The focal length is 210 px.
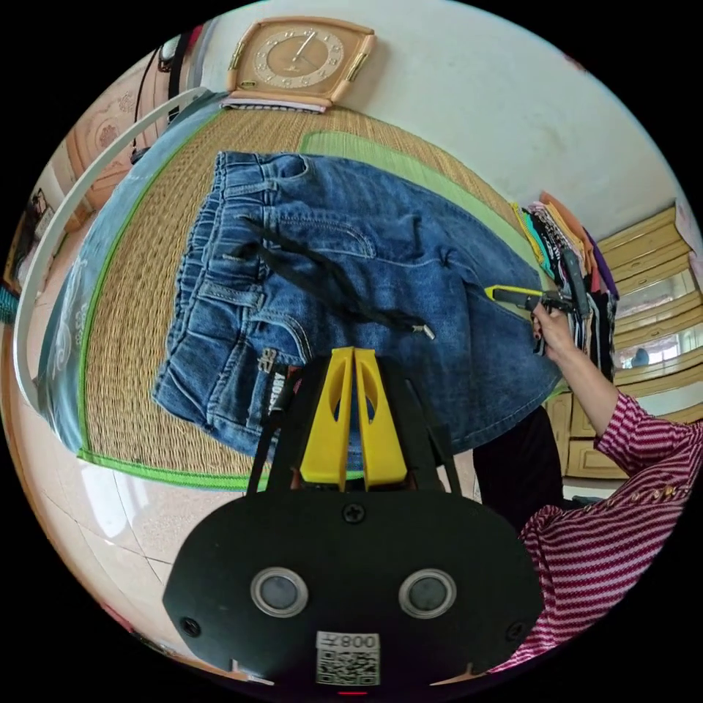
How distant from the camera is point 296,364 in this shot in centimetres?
18.2

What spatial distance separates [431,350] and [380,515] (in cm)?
24.4

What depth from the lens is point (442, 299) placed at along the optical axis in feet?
0.908

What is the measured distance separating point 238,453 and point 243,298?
0.144 metres

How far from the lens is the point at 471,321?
1.087 feet

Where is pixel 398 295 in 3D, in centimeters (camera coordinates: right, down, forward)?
(5.6, -8.4, 26.5)

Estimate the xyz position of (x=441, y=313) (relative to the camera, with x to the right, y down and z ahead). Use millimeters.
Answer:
(123, -65, 278)

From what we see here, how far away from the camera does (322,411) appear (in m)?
0.084

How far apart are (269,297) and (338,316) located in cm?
7.2

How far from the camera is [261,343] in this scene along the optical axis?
0.182 m

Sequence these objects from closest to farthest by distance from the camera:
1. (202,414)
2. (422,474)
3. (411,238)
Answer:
(422,474)
(202,414)
(411,238)

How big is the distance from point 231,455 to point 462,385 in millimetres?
288

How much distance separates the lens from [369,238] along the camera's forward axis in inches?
9.96

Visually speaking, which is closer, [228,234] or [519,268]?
[228,234]

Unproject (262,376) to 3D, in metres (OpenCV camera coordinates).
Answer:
(-0.083, 0.015, 0.170)

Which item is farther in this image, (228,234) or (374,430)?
(228,234)

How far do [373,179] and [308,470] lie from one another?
442mm

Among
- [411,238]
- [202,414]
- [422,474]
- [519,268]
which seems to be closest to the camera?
[422,474]

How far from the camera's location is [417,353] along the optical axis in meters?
0.258

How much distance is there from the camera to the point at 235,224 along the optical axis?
7.05 inches

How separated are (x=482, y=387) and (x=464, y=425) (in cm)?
8.9

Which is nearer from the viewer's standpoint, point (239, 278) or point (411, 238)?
point (239, 278)

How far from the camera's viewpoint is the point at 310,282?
0.660 ft
